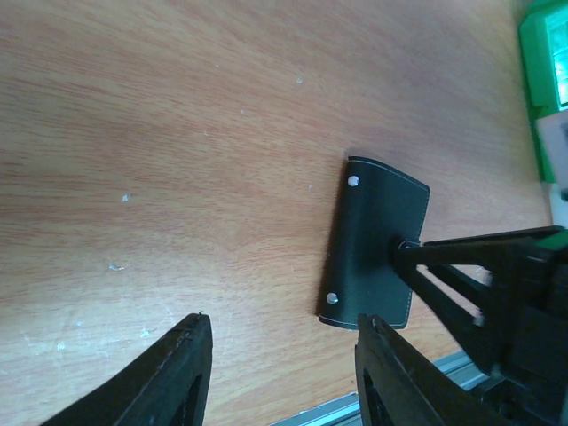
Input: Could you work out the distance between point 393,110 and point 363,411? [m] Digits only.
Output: 0.215
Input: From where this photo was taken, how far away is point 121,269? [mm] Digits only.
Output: 145
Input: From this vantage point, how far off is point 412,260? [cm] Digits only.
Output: 20.9
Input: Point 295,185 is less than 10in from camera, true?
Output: yes
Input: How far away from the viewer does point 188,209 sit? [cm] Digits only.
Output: 16.1
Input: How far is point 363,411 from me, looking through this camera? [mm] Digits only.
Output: 88
